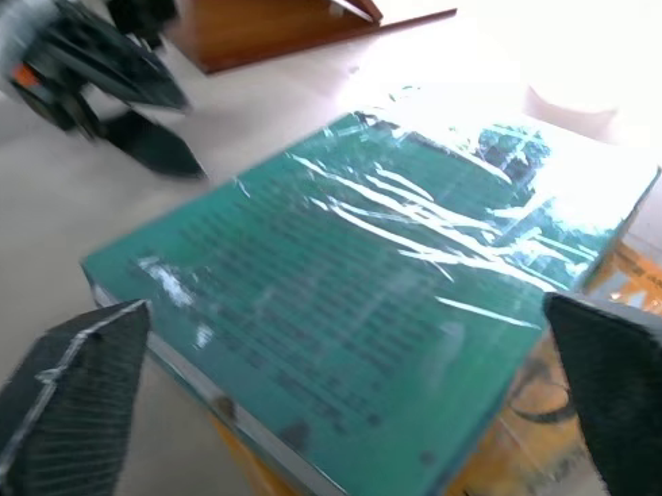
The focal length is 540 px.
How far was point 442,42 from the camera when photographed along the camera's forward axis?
0.50m

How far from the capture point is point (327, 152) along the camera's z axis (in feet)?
0.88

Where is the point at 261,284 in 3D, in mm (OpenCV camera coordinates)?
(-26, 14, 199)

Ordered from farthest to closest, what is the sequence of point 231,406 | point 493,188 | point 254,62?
point 254,62 > point 493,188 > point 231,406

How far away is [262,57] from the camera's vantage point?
17.11 inches

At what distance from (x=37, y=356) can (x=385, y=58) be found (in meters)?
0.44

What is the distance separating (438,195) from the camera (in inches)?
9.70

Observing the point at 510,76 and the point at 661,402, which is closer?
the point at 661,402

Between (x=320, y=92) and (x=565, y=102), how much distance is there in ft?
0.63

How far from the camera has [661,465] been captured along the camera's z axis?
71mm

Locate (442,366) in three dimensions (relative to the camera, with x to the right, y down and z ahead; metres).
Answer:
(0.036, 0.039, 0.177)

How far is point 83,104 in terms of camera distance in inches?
11.69

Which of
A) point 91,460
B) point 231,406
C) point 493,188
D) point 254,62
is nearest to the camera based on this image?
point 91,460

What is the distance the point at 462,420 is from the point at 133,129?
0.27 m

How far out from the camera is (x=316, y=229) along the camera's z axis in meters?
0.22

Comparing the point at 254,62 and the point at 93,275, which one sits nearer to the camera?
the point at 93,275

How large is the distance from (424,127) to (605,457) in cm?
23.0

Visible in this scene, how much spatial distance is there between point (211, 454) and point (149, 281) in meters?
0.07

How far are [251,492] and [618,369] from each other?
0.14 meters

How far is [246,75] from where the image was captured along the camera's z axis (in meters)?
0.42

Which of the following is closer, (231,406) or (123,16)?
(231,406)

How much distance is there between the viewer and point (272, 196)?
238 millimetres

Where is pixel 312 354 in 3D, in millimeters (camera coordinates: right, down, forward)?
(-6, 35, 177)
